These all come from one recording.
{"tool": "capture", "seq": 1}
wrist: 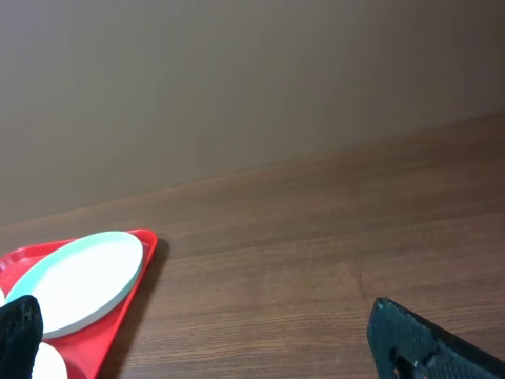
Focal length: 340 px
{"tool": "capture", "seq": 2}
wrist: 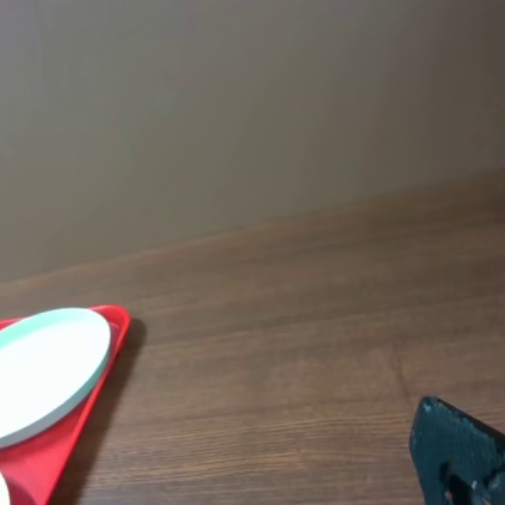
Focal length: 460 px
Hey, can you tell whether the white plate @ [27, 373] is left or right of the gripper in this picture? left
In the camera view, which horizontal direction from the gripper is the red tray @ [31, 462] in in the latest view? left
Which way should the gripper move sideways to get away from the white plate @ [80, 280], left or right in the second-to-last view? right
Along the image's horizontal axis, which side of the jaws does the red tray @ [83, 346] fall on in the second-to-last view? left
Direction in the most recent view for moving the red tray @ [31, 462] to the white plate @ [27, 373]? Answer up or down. up
